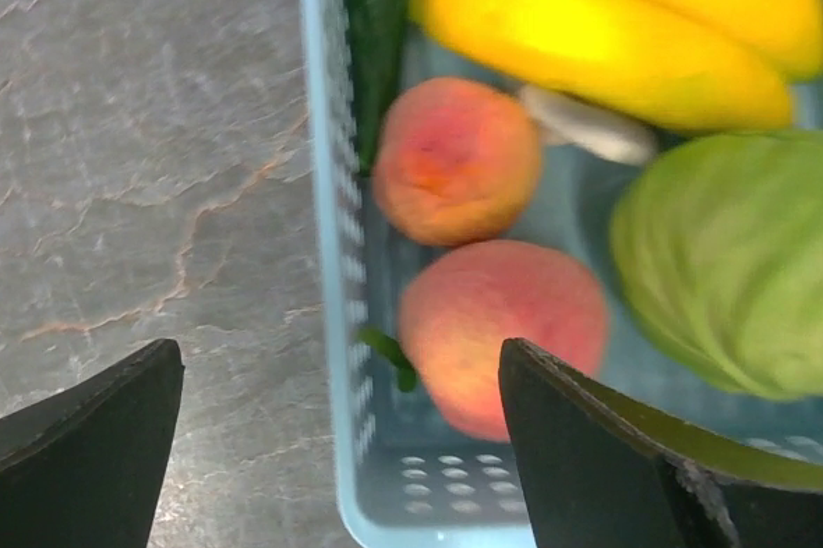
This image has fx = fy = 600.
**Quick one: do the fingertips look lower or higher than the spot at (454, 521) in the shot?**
Higher.

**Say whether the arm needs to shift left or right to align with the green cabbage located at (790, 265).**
Right.

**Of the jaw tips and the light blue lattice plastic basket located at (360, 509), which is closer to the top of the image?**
The jaw tips.

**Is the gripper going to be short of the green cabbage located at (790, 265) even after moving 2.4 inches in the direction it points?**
No.

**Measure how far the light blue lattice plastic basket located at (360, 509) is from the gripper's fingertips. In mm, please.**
Approximately 58 millimetres.

